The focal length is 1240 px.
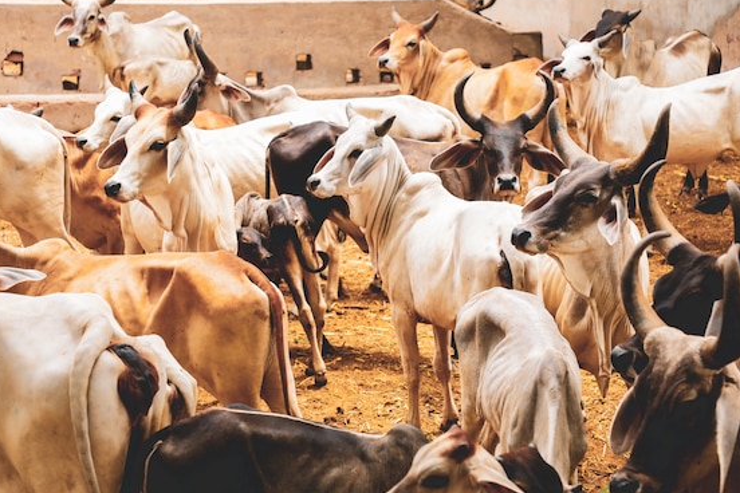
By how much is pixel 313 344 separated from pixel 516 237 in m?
2.56

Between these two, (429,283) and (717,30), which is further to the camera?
(717,30)

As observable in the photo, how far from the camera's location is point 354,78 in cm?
1467

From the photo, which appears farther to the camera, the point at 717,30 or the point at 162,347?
the point at 717,30

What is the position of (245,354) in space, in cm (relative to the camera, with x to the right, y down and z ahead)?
(-66, 57, 661)

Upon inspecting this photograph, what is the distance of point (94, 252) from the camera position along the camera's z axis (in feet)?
34.9

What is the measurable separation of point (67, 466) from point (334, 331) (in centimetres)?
487

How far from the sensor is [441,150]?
9.07 meters

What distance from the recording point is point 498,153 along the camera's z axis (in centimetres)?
831

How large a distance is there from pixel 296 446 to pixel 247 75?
9971mm

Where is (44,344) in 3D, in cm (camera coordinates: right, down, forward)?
(-128, 39, 489)

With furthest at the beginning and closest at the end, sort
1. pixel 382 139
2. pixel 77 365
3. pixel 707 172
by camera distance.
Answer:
pixel 707 172
pixel 382 139
pixel 77 365

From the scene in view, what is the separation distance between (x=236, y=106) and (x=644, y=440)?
781 centimetres

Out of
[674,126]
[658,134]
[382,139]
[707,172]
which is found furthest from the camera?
[707,172]

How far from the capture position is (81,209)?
10.1 meters

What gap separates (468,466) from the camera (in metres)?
4.44

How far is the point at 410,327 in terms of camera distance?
300 inches

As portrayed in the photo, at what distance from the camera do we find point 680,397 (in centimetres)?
439

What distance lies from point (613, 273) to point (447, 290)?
1071 mm

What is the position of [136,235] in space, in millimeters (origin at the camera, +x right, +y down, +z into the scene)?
(-1688, -82, 8968)

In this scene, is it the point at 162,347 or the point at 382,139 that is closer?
the point at 162,347

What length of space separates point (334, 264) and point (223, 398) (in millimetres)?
3508

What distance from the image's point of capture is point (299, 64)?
1446 cm
